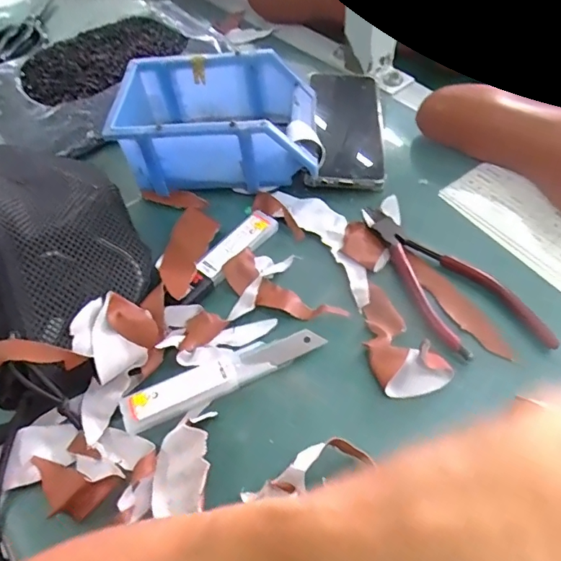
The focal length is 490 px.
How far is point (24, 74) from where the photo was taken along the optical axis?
59.5cm

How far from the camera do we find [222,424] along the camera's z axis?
330 millimetres

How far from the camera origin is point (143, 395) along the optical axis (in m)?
0.33

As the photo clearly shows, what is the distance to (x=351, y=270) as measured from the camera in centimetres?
39.6

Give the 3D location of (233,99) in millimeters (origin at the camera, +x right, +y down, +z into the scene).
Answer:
(-49, -189, 508)

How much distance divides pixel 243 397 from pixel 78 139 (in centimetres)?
34.3

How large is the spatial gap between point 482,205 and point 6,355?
39.1 centimetres

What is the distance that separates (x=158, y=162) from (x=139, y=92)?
0.11 meters

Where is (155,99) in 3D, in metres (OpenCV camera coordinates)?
(-0.132, -0.190, 0.513)

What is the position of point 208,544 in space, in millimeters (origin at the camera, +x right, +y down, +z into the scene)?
(-26, 94, 174)

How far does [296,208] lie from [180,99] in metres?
0.18

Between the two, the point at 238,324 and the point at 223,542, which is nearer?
the point at 223,542

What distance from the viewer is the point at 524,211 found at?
424mm

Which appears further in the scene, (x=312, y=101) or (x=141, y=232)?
(x=312, y=101)

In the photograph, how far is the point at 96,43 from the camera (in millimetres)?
607

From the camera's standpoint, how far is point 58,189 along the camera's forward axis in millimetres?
399

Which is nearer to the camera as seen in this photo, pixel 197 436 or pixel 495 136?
pixel 197 436

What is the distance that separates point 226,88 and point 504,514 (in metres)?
0.47

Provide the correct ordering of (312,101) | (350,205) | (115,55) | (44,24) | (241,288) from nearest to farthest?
(241,288) → (350,205) → (312,101) → (115,55) → (44,24)

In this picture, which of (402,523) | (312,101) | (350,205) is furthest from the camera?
(312,101)

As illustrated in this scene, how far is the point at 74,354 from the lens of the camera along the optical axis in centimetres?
32.5

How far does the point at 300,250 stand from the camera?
415mm

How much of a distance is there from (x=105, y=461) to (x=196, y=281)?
143 millimetres
